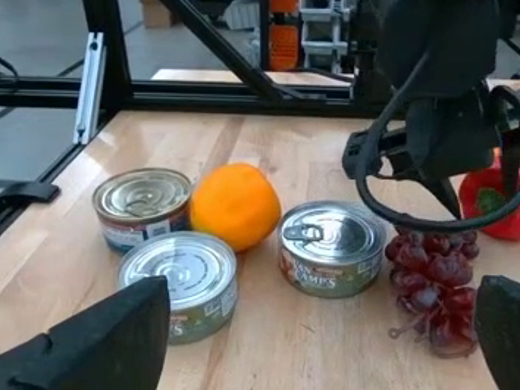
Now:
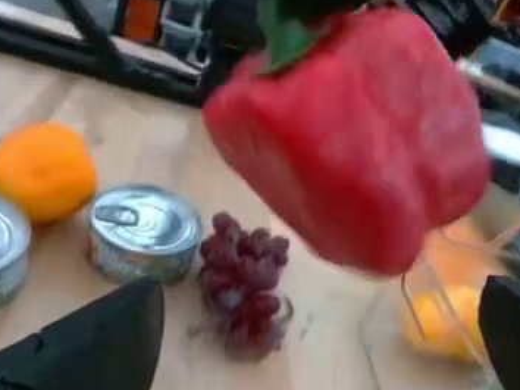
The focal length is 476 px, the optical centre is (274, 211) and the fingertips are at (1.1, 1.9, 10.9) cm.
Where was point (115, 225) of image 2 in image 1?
[303, 243]
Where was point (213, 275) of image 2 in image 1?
[405, 277]
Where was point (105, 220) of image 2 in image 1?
[293, 239]
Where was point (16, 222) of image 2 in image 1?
[222, 253]
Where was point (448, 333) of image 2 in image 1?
out of view
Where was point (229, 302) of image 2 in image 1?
[426, 300]
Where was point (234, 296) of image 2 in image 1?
[430, 294]
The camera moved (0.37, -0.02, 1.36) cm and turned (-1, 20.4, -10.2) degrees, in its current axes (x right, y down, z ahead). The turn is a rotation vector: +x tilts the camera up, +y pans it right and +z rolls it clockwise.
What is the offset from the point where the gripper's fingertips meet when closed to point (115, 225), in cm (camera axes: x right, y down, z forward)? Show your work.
Same point in image 1: (303, 243)
Lens distortion: small
With the camera's turn undone = (303, 243) rotated by (1, -20.4, 10.2) degrees = (124, 225)
Parallax in x = 124 - 115 = 9 px, too small to triangulate
Depth by eye: about 33.8 cm
Right of the camera = (x - centre x) * depth / focal length = (115 - 274) * 33.8 / 476 = -11.3 cm
Down from the camera = (y - centre y) * depth / focal length = (225 - 211) * 33.8 / 476 = 1.0 cm
Offset = (right, down, depth) - fingertips = (-11.3, 1.0, 33.8) - (1.1, 1.9, 10.9) = (-12.4, -0.9, 22.9) cm
Is that point where the fingertips would close? no
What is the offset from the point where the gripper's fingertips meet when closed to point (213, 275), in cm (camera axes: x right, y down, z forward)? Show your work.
Same point in image 1: (405, 277)
Lens distortion: small
With the camera's turn undone = (405, 277) rotated by (1, -20.4, 10.2) degrees = (220, 273)
Parallax in x = 220 - 213 = 7 px, too small to triangulate
Depth by eye: about 33.9 cm
Right of the camera = (x - centre x) * depth / focal length = (213 - 274) * 33.9 / 476 = -4.3 cm
Down from the camera = (y - centre y) * depth / focal length = (275 - 211) * 33.9 / 476 = 4.6 cm
Offset = (right, down, depth) - fingertips = (-4.3, 4.6, 33.9) - (1.1, 1.9, 10.9) = (-5.4, 2.7, 23.0) cm
Is that point where the fingertips would close? no
